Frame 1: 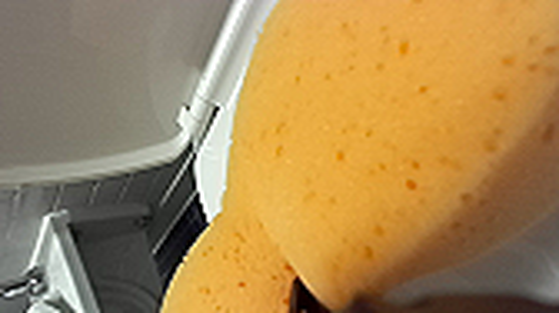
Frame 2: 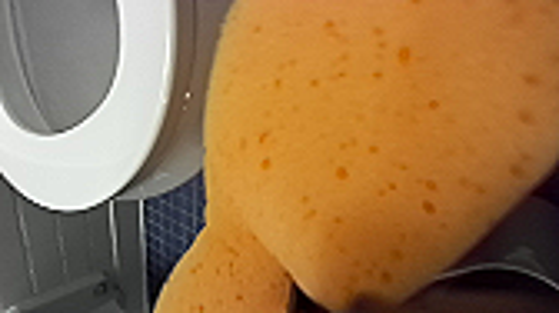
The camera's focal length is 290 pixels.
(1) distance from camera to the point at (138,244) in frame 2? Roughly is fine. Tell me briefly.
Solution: Roughly 106 cm from the viewpoint.
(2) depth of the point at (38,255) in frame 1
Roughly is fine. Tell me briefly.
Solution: Around 76 cm.
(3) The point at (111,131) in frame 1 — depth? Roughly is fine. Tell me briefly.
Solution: Depth: 26 cm.
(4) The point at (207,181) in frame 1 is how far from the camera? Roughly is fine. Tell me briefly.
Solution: I'd say 29 cm.
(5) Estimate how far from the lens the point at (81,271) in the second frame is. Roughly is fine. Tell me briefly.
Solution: It's roughly 90 cm from the lens.
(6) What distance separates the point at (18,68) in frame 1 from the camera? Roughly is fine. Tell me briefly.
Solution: The point at (18,68) in frame 1 sits about 20 cm away.
